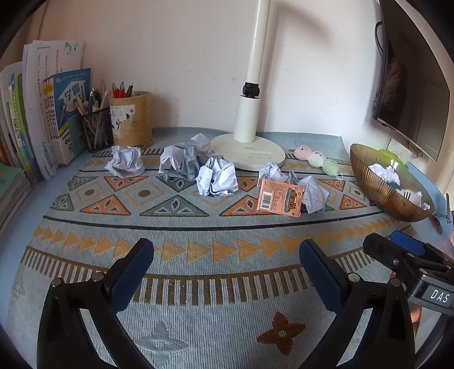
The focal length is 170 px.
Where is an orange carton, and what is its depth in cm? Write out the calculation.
Position in the image: (279, 197)
Edge pixels: (277, 214), (282, 182)
Size in pixels = √((282 - 277)² + (214 - 182)²) = 32 px
Actual size ≈ 4.0 cm
Depth = focal length · actual size / size in pixels = 170 · 4.0 / 32 = 21.2 cm
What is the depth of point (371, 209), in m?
0.25
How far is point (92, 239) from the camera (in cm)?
15.2
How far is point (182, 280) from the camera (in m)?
0.14
